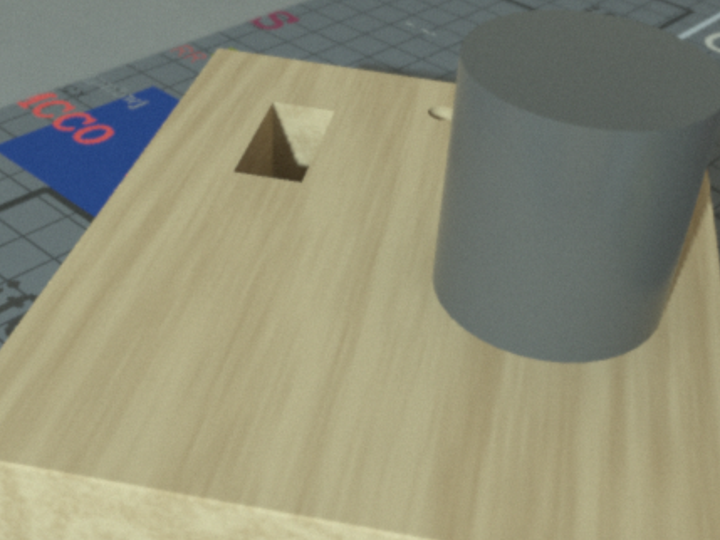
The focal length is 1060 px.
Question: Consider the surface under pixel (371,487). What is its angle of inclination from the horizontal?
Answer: 0°.

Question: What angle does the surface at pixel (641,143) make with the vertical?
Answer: 0°.

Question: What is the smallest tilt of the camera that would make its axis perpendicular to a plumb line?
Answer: 37°.

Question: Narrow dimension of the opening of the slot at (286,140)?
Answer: 2 cm.

